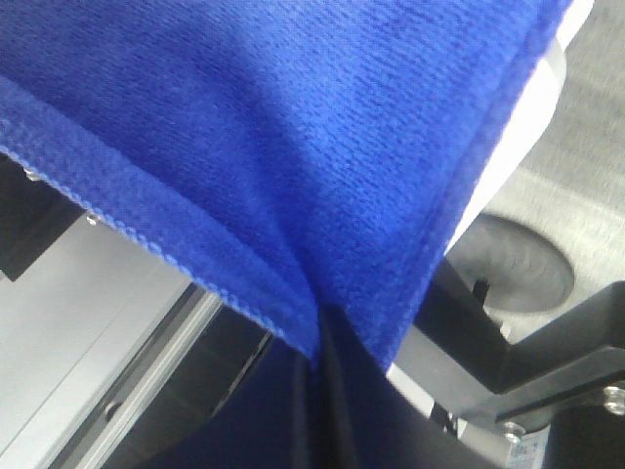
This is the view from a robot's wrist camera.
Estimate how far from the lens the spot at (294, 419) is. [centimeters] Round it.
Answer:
about 7 centimeters
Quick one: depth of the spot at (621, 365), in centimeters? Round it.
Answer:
about 16 centimeters
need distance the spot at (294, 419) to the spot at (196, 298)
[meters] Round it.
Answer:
about 0.33 meters
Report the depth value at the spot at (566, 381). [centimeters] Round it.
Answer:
about 18 centimeters
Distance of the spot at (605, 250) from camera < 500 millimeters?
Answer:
no
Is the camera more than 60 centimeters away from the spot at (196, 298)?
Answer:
no
